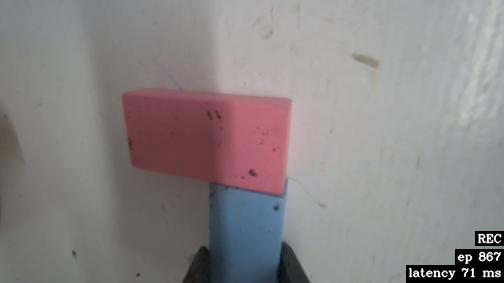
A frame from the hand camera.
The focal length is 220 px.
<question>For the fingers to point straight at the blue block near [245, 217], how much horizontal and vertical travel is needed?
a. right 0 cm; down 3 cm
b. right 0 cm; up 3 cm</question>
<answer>b. right 0 cm; up 3 cm</answer>
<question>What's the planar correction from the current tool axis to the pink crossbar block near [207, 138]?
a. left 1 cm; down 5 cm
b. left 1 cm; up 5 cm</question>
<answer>b. left 1 cm; up 5 cm</answer>
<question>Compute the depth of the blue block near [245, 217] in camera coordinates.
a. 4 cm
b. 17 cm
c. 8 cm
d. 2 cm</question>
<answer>c. 8 cm</answer>
